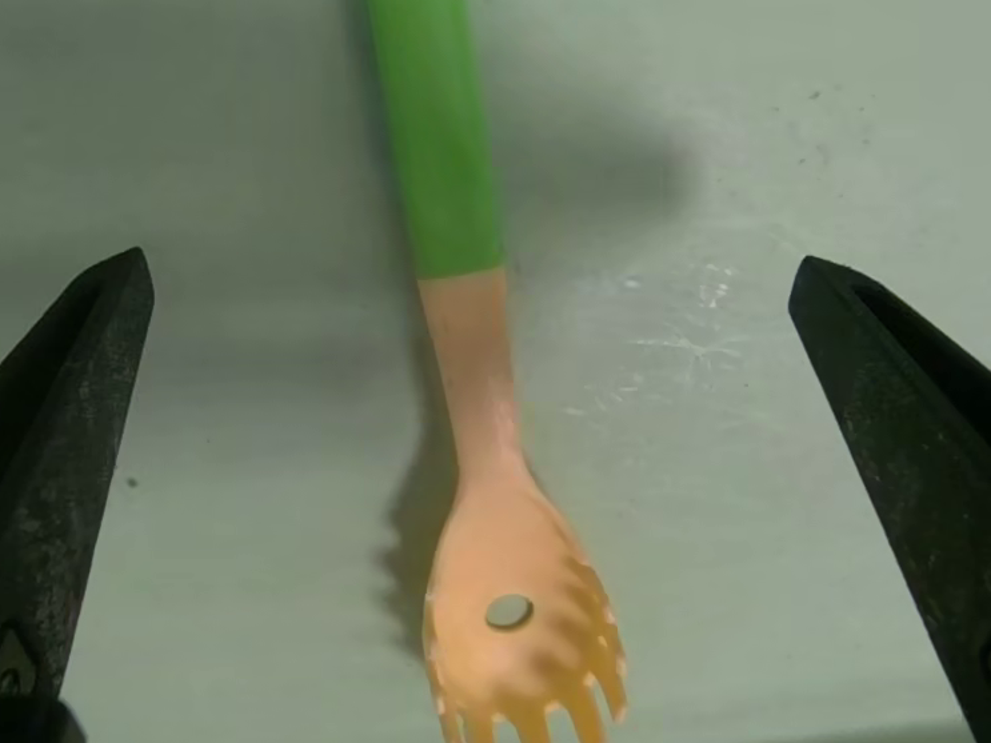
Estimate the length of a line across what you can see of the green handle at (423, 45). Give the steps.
Physical span ≈ 1.4 cm
Endpoints: (375, 54), (470, 38)
Span in pixels = √((470 - 375)² + (54 - 38)²) = 96 px
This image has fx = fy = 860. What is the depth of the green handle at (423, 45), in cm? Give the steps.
Depth = focal length × physical span / span in pixels = 860 × 1.4 / 96 = 12.5 cm
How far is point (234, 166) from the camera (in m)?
0.14
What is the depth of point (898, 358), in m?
0.10
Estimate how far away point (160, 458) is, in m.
0.15
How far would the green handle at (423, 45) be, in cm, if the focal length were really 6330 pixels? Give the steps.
Depth = focal length × physical span / span in pixels = 6330 × 1.4 / 96 = 92.3 cm
